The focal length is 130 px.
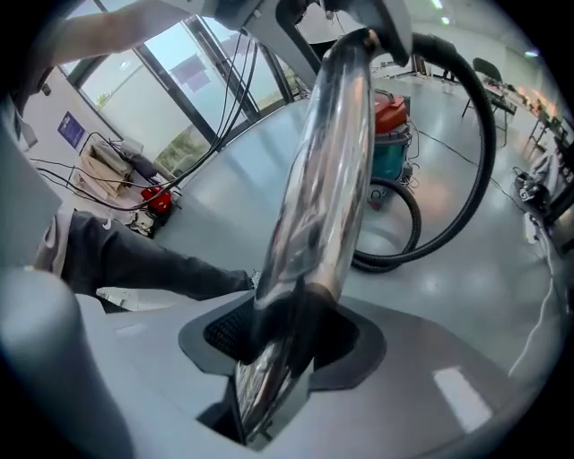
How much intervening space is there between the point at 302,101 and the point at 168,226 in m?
2.827

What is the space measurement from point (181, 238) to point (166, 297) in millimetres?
573

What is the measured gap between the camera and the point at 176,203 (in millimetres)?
1639

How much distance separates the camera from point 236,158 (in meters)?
1.510

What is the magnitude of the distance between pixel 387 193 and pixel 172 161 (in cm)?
262.4

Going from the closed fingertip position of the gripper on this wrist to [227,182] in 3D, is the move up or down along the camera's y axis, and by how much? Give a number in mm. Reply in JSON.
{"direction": "up", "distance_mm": 488}

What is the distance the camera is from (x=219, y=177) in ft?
4.689

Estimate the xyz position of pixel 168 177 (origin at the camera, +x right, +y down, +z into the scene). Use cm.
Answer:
(-185.9, -77.3, 172.6)

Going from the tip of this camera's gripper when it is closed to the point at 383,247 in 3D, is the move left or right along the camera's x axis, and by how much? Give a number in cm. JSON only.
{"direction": "right", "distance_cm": 43.0}

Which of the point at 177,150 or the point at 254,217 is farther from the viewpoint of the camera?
the point at 177,150

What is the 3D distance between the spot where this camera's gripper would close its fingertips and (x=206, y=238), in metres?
1.072

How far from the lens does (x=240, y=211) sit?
975mm

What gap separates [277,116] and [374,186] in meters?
2.083

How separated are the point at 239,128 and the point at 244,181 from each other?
1453mm

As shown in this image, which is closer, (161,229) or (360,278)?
(360,278)

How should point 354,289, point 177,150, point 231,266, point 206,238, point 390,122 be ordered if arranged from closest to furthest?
point 390,122
point 354,289
point 231,266
point 206,238
point 177,150

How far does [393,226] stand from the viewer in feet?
1.721

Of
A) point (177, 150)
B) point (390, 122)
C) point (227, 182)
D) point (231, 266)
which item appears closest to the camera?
point (390, 122)

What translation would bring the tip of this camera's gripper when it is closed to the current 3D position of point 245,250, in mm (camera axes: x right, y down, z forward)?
(-224, 97, 676)

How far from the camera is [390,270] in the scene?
453 millimetres

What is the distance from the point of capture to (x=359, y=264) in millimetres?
487

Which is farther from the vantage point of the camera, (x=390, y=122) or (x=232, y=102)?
(x=232, y=102)

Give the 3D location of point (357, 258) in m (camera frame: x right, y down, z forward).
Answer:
(0.289, 0.132, 0.494)

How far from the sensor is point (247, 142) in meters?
1.646

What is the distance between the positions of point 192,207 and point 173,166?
1.070 m

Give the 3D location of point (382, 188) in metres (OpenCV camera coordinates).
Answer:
(0.439, -0.164, 0.523)

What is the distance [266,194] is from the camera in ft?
3.101
